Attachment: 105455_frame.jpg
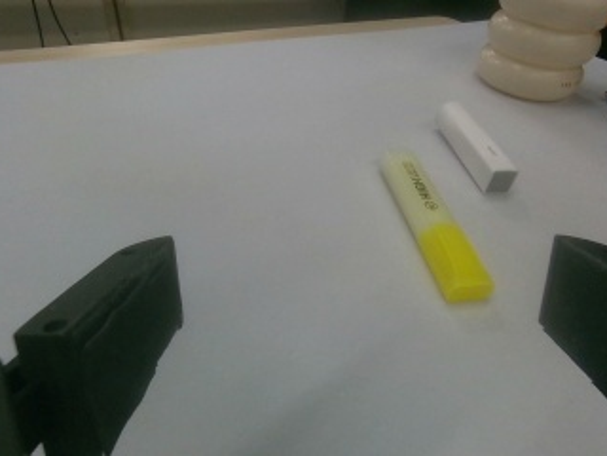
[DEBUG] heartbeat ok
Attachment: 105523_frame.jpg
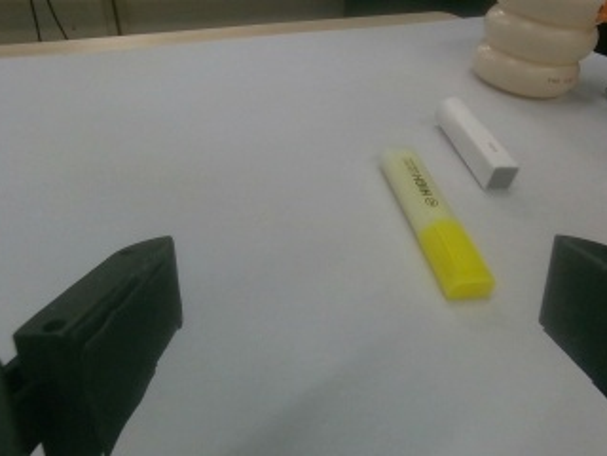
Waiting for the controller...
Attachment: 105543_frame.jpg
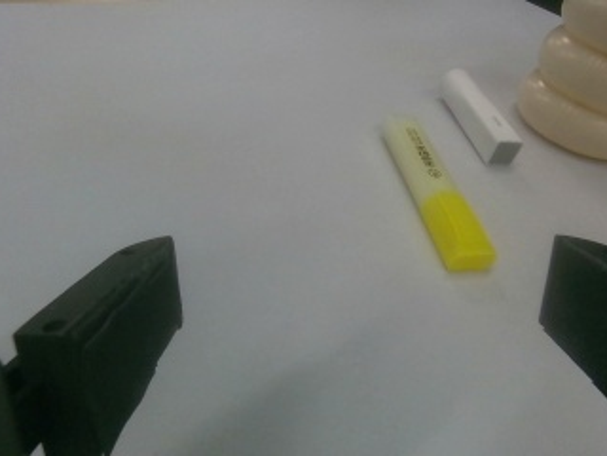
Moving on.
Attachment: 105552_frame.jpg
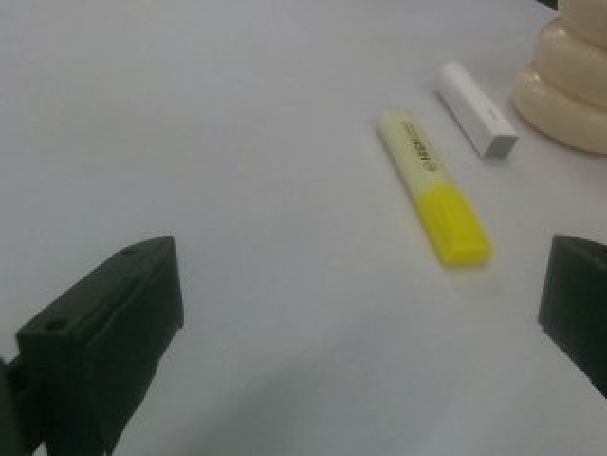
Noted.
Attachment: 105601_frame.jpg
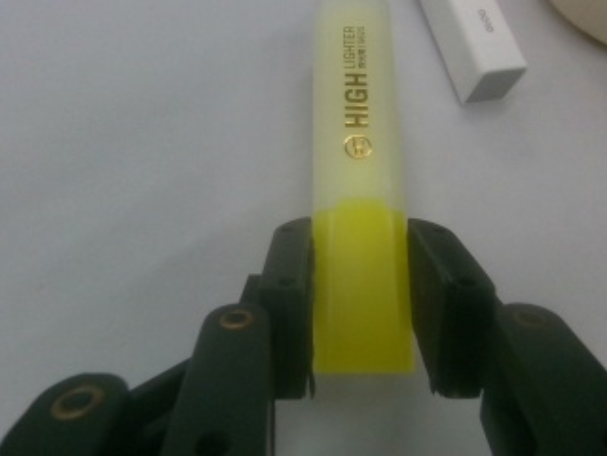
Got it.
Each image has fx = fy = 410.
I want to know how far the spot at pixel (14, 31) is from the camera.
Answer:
0.154 m
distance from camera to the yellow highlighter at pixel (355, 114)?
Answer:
0.097 m
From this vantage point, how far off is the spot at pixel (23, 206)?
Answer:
0.130 m
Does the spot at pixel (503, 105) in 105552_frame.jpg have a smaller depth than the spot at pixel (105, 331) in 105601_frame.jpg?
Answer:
no
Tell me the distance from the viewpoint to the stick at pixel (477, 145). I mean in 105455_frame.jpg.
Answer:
0.273 m
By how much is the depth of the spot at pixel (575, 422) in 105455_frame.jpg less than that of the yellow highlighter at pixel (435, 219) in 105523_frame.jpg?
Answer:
0.061 m
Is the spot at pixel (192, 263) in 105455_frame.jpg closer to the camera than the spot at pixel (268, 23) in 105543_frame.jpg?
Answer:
yes
